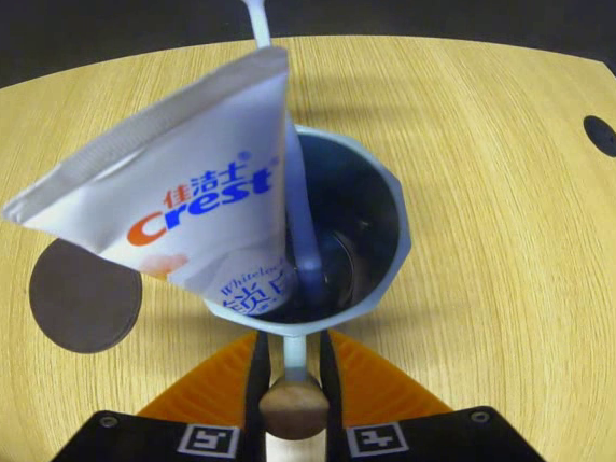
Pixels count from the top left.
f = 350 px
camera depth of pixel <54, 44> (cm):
21
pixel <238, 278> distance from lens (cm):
8
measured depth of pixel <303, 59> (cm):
26
